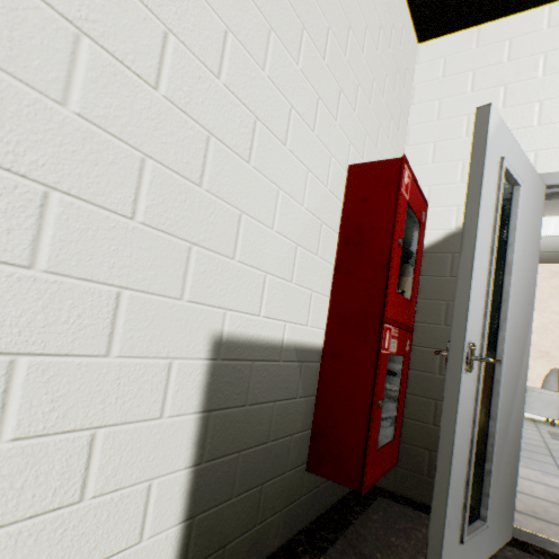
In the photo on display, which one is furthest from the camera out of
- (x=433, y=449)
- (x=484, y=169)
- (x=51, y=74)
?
(x=433, y=449)

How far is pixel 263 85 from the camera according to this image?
4.27 ft

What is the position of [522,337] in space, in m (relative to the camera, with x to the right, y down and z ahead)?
(1.34, 0.33, 2.09)

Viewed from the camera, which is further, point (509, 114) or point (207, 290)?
point (509, 114)

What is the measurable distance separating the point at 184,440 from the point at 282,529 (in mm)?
901

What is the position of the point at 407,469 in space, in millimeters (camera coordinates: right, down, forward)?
(856, 1291, 2423)

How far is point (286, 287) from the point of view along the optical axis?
151 cm

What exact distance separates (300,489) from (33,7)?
193 cm

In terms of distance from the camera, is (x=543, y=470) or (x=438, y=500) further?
(x=543, y=470)

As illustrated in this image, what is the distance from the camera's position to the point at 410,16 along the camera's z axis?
2804mm

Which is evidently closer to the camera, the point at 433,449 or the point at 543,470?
the point at 433,449

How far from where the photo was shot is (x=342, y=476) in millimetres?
1661

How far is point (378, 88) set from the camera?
2.32 meters

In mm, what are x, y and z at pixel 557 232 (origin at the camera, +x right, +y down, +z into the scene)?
(4581, -745, 6386)

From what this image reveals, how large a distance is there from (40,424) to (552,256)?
30.1ft

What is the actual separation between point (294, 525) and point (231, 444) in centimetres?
79

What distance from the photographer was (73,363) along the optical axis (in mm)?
748

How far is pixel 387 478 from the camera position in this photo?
2.47 m

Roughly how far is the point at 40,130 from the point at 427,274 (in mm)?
2470

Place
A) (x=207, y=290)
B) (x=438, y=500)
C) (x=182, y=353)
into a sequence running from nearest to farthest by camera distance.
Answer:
(x=182, y=353)
(x=207, y=290)
(x=438, y=500)

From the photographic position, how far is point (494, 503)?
183cm

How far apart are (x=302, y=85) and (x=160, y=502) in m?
1.59

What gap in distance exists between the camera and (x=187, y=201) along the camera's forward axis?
1.02 meters
